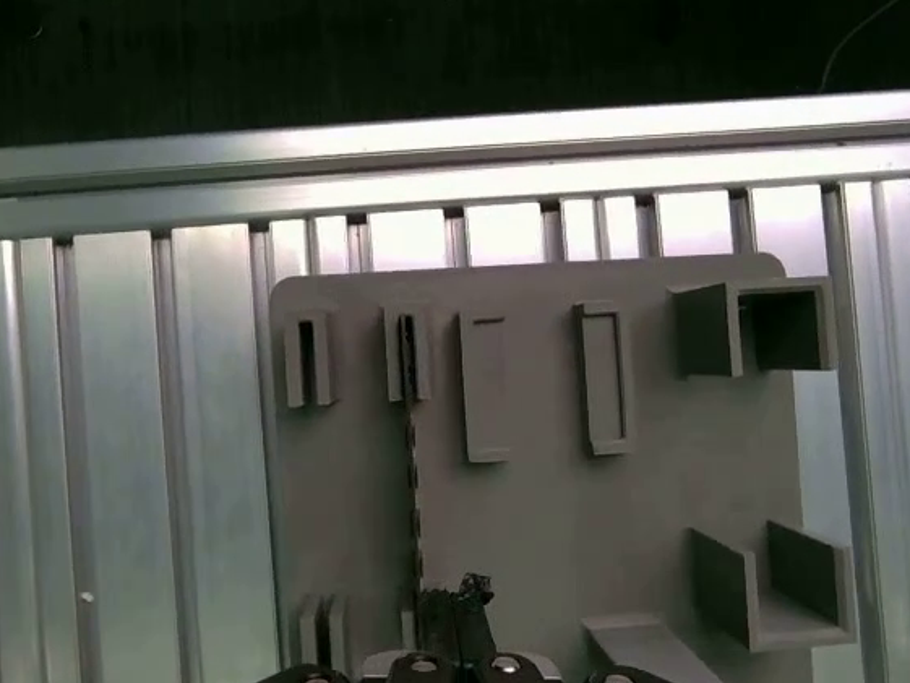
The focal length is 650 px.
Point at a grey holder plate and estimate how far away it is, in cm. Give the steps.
Pixel: (588, 469)
Edge pixels: (274, 511), (799, 486)
Apparent size = sqrt((799 - 274)^2 + (511 - 486)^2) = 526 px
True size: about 21.0 cm
Distance = focal length * true size / apparent size = 650 * 21.0 / 526 = 26.0 cm
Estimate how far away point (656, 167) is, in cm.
26.5
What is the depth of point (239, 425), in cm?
25.7
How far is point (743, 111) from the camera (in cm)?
26.5
